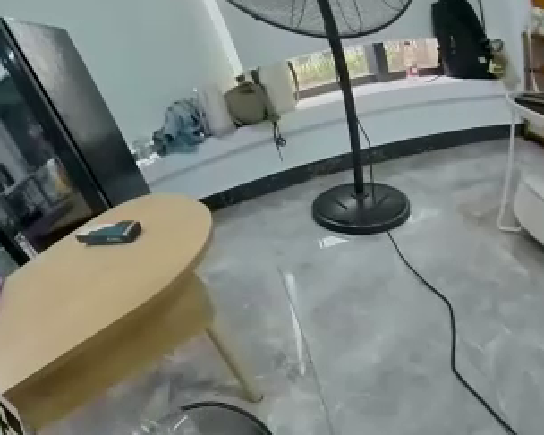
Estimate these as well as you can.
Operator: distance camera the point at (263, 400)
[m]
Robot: 0.573 m.
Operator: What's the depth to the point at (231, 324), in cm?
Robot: 81.0 cm.
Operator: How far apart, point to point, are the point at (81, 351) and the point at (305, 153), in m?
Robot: 1.482 m.
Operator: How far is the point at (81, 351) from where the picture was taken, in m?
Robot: 0.242 m.
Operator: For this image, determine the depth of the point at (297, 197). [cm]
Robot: 150.4 cm.
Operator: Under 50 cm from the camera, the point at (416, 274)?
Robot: No.
